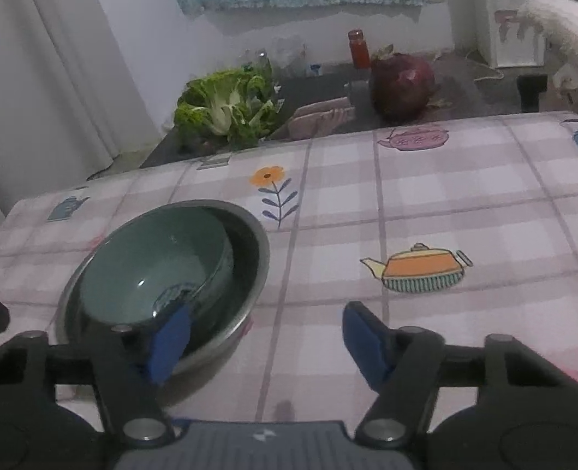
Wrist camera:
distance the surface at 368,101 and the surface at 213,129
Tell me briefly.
Approximately 0.24 metres.
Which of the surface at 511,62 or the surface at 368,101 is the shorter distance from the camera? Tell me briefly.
The surface at 368,101 sits closer.
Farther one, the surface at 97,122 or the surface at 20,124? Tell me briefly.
My answer is the surface at 97,122.
